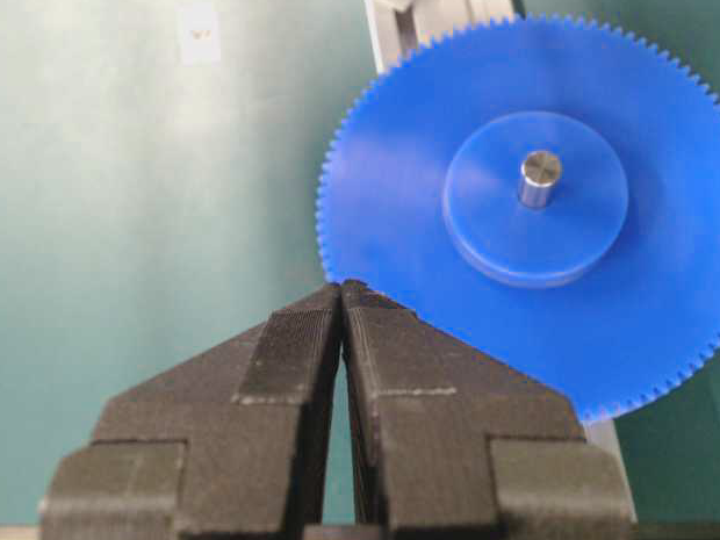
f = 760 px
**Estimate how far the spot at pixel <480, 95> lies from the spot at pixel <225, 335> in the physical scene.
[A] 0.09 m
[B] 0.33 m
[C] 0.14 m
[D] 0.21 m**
C

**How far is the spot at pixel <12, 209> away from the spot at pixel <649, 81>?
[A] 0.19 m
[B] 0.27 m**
B

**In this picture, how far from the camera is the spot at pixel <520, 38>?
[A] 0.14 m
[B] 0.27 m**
B

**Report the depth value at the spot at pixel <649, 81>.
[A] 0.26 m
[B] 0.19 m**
A

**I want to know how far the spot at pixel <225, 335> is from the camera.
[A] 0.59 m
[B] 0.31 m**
B

